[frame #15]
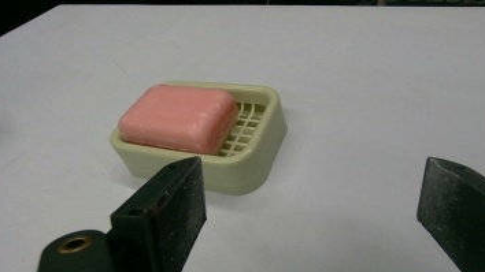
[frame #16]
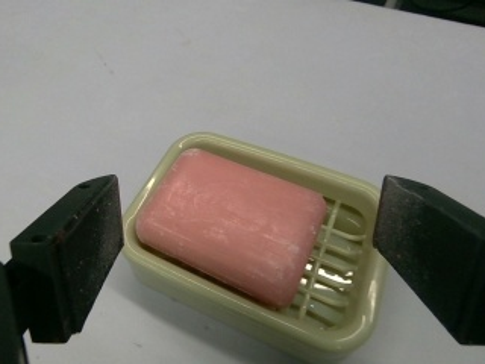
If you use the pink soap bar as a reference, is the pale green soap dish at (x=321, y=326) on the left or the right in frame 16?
Right
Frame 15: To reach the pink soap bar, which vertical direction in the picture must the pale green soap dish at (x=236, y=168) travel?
Up
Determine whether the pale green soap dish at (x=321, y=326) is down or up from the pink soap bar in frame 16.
Down
